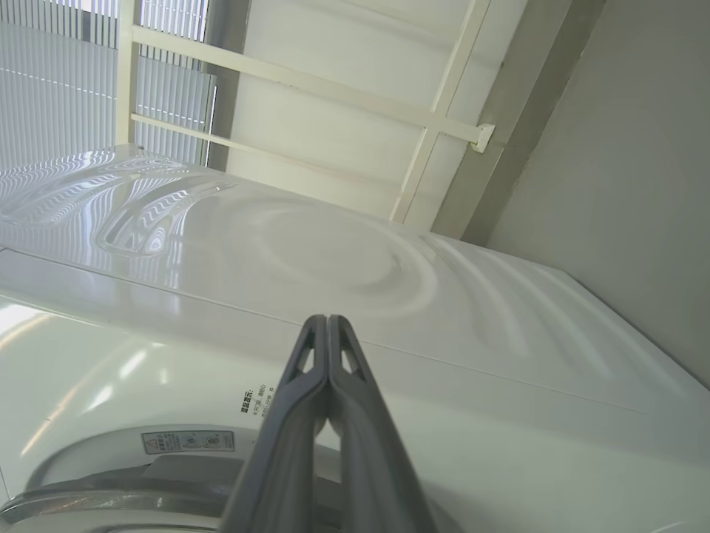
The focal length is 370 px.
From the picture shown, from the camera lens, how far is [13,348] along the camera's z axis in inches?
8.18

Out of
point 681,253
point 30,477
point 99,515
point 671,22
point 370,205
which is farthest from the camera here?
point 370,205

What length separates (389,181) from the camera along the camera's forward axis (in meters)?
1.021

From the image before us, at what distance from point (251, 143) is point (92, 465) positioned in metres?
0.850

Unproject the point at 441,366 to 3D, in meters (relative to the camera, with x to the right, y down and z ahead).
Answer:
(0.061, 0.072, 0.274)

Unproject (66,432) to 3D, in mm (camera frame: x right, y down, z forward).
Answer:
(-205, 119, 238)

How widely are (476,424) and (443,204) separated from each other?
0.904m

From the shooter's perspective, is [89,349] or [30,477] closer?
[89,349]

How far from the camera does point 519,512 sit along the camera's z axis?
0.937 ft

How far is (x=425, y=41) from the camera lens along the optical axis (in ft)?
2.908

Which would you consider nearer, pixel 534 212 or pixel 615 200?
pixel 615 200

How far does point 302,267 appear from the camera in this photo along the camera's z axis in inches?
13.26

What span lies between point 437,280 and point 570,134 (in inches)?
22.76

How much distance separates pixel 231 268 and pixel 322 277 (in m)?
0.082

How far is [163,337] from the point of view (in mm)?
210

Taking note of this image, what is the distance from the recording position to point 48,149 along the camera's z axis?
3.040 feet

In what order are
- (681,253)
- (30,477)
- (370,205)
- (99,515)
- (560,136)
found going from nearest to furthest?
1. (99,515)
2. (30,477)
3. (681,253)
4. (560,136)
5. (370,205)

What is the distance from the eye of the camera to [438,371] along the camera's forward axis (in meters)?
0.268

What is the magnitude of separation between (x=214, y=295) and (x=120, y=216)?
0.145m

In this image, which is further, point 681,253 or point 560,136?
point 560,136

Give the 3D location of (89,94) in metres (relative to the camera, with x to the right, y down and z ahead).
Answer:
(-0.692, -0.450, 0.873)

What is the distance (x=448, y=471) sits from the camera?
0.258 m

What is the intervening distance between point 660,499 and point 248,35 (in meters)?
1.034
